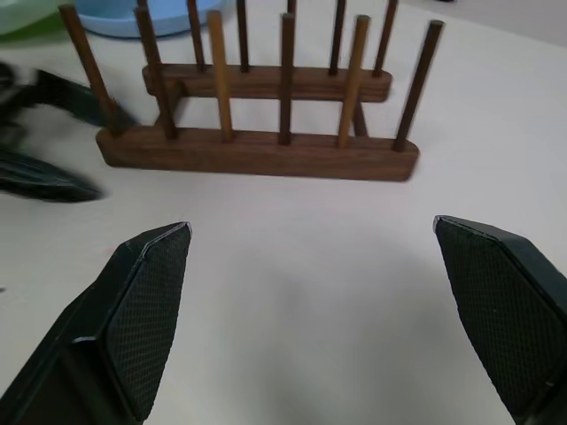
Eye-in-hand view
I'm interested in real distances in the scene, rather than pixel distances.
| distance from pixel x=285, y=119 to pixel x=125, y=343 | 172mm |
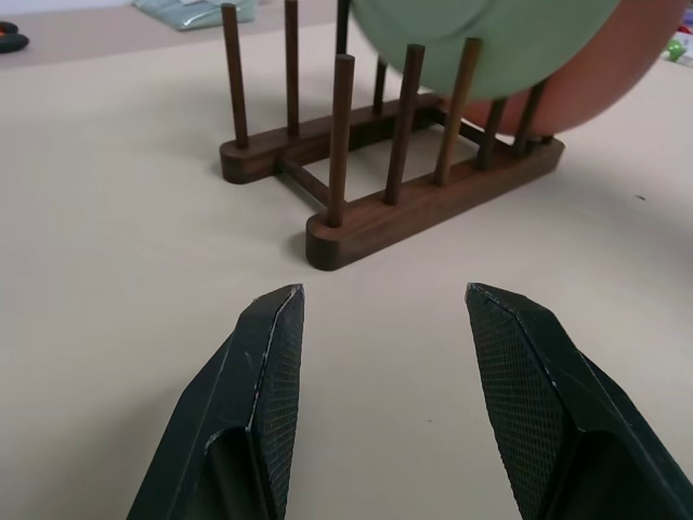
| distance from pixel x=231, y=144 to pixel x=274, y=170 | 31mm |
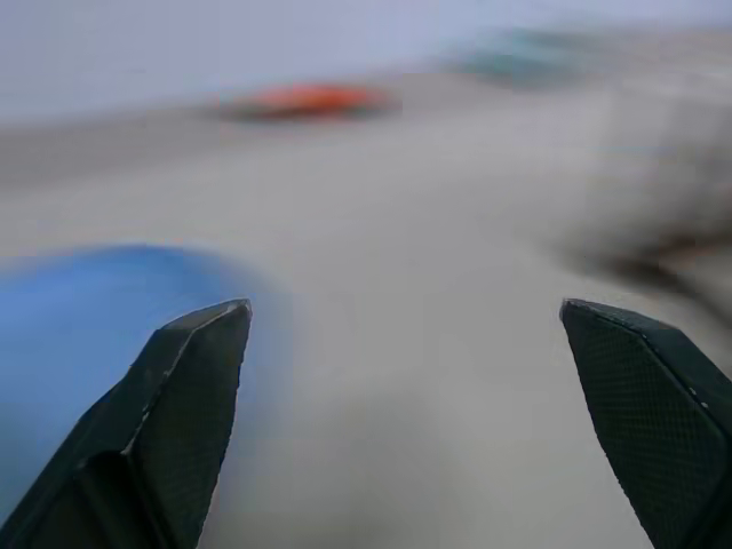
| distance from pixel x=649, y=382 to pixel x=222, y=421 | 73mm |
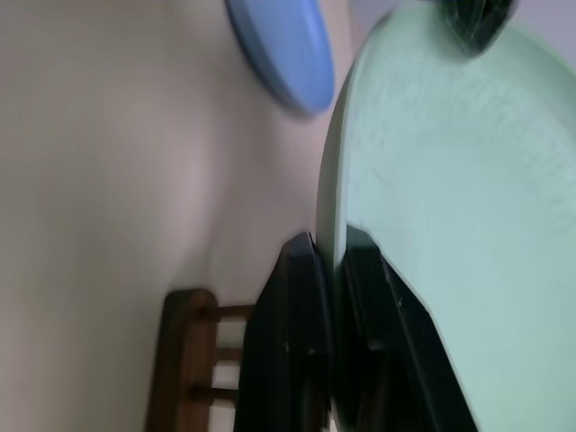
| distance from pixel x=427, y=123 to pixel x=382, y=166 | 34mm |
